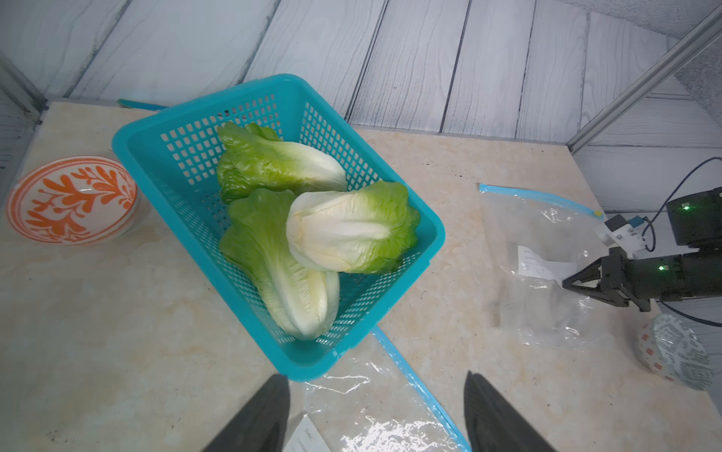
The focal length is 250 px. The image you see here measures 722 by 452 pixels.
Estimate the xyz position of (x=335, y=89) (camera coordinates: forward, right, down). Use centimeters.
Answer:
(47.0, -6.3, -26.2)

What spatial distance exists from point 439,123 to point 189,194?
0.506 meters

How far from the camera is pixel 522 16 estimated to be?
43.1 cm

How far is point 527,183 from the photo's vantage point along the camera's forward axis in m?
0.584

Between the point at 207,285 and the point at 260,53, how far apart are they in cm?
34.6

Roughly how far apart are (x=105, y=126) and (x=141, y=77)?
9.0 centimetres

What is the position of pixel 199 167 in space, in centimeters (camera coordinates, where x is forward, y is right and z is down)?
(36.6, -24.7, -9.8)

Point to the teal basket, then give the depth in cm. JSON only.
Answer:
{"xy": [203, 108], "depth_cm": 32.4}

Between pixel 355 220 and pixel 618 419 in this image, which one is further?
pixel 618 419

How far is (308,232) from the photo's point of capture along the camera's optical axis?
239 mm

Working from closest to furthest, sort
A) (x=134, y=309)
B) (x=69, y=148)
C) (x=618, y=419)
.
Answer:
(x=134, y=309)
(x=69, y=148)
(x=618, y=419)

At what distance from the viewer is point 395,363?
1.157 feet

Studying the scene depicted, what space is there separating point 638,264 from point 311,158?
0.490 metres

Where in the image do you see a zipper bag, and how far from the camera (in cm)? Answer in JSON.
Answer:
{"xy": [528, 222], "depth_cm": 53.2}

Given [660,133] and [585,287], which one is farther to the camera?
[660,133]

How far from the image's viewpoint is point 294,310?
0.283m

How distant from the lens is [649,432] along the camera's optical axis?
15.89 inches

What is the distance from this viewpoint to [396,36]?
423 millimetres

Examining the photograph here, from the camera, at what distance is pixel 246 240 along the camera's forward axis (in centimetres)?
30.0
